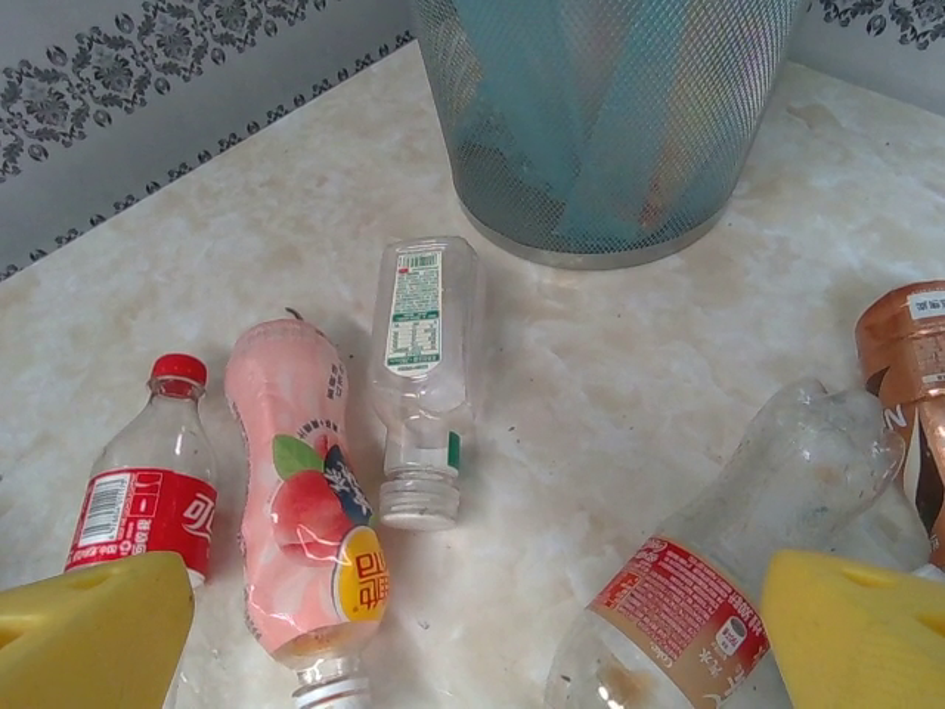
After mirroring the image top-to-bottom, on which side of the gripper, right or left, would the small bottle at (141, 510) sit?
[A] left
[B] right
[A]
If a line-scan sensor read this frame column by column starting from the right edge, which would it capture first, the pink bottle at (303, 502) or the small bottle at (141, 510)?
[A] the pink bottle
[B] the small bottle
[A]
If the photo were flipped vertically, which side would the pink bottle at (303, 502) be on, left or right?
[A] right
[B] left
[B]
